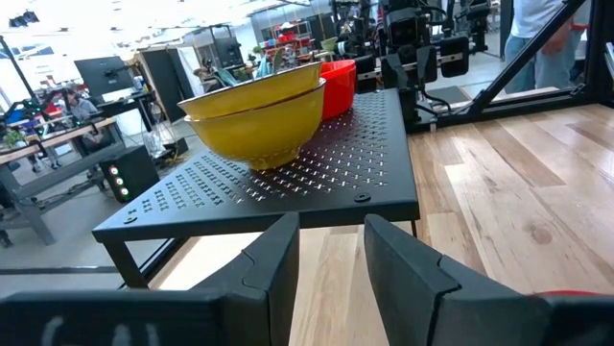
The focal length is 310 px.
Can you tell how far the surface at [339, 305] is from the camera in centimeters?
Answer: 31
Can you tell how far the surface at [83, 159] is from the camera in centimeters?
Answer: 339
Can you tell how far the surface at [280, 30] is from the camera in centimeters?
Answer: 438
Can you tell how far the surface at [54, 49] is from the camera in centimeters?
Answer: 396
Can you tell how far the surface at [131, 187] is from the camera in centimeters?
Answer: 340
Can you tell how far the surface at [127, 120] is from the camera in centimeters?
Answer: 389
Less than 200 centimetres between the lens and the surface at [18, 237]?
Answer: No
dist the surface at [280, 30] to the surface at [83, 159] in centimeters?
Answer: 297
